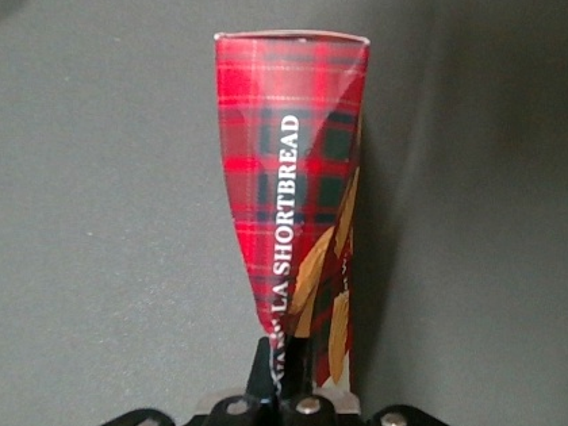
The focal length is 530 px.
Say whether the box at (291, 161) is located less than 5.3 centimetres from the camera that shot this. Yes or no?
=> no
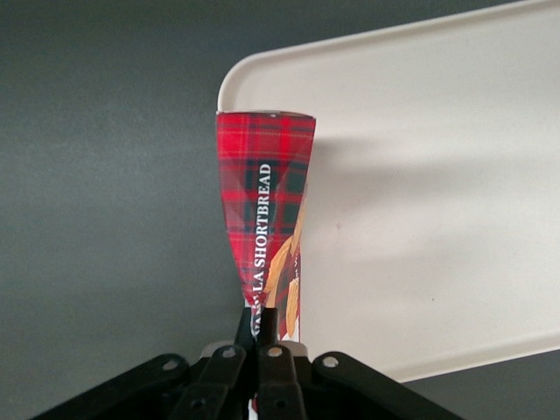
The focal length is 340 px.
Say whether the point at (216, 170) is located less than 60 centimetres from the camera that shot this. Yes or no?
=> yes
